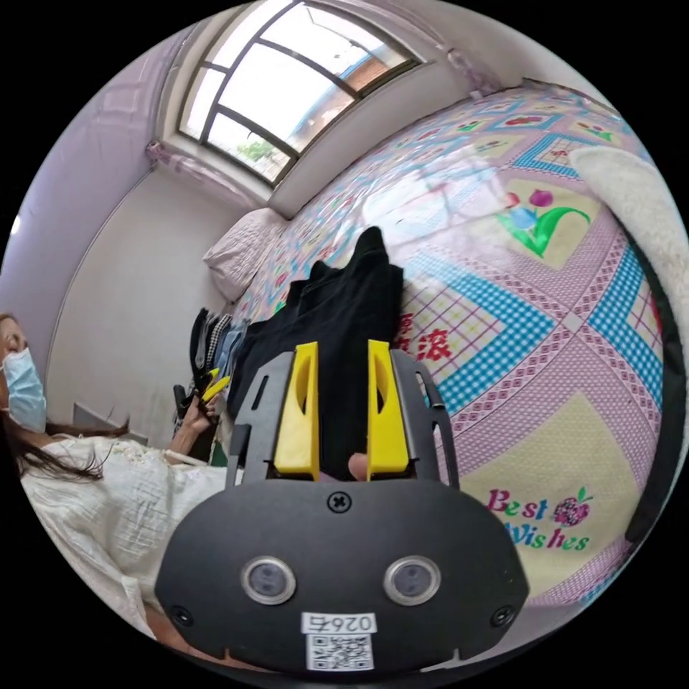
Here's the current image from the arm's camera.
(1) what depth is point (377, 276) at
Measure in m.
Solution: approximately 0.317 metres
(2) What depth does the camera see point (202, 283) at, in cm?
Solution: approximately 218.2 centimetres
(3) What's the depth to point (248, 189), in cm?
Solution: approximately 189.6 centimetres
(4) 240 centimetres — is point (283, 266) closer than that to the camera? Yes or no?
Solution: yes
